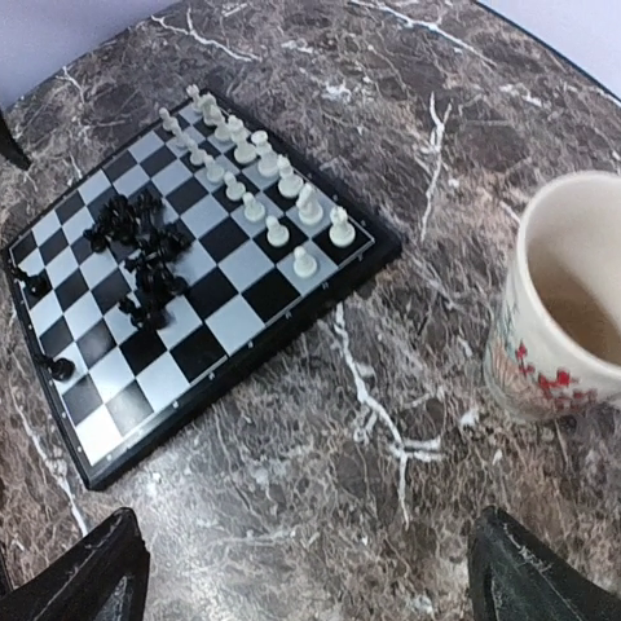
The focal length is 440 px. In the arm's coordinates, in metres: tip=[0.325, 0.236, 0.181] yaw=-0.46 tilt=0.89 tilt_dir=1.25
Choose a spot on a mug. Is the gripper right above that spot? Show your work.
Mug: pixel (607, 316)
Spot straight below the gripper: (357, 514)
Offset right in the picture ≈ 0.143 m
Offset up in the picture ≈ 0.089 m
Picture right, in the arm's axes = (cos(yaw), sin(yaw)) = (cos(-0.46), sin(-0.46)) = (0.896, -0.444)
Picture up, in the arm's axes = (-sin(yaw), cos(yaw)) = (0.444, 0.896)
Move = offset right × picture right + offset up × picture up = 0.143 × (0.896, -0.444) + 0.089 × (0.444, 0.896) = (0.168, 0.016) m
Target = tip + move = (0.325, 0.236) + (0.168, 0.016) = (0.493, 0.252) m
Length of the move = √(0.168² + 0.016²) = 0.169 m
Lined up (within 0.02 m)? 0.169 ≥ 0.02, so no
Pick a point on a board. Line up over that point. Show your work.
Board: pixel (139, 384)
Spot straight below the gripper: (357, 514)
Offset right in the picture ≈ -0.148 m
Offset up in the picture ≈ 0.084 m
Picture right, in the arm's axes = (cos(yaw), sin(yaw)) = (cos(-0.46), sin(-0.46)) = (0.896, -0.444)
Picture up, in the arm's axes = (-sin(yaw), cos(yaw)) = (0.444, 0.896)
Move = offset right × picture right + offset up × picture up = -0.148 × (0.896, -0.444) + 0.084 × (0.444, 0.896) = (-0.095, 0.141) m
Target = tip + move = (0.325, 0.236) + (-0.095, 0.141) = (0.230, 0.377) m
Length of the move = √((-0.095)² + 0.141²) = 0.170 m
Lined up already (within 0.02 m)? 0.170 ≥ 0.02, so no
